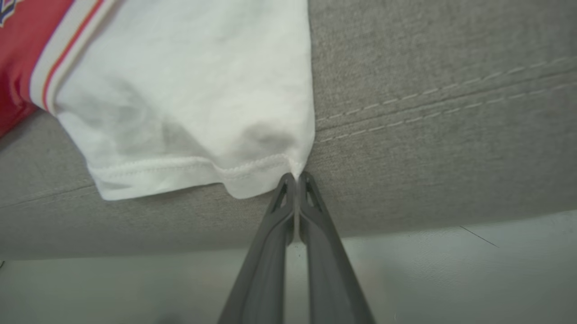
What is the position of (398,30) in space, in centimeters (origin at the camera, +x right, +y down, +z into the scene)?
(3.7, -4.4, 7.3)

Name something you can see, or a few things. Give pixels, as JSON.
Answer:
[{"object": "white sleeve", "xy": [189, 89]}]

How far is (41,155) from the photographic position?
143 millimetres

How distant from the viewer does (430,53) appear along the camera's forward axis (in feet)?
0.241

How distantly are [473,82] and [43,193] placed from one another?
265 millimetres

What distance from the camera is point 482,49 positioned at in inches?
2.74

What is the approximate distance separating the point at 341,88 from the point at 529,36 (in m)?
0.061

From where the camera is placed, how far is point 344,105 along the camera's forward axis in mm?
85

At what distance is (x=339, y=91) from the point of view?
0.083 metres

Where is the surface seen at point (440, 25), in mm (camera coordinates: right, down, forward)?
(49, -44, 70)

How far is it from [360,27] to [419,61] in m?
0.024

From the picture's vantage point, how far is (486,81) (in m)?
0.073

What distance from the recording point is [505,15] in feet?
0.210

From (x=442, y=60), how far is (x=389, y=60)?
0.057ft

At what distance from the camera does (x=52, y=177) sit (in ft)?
0.486

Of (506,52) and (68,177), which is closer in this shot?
(506,52)
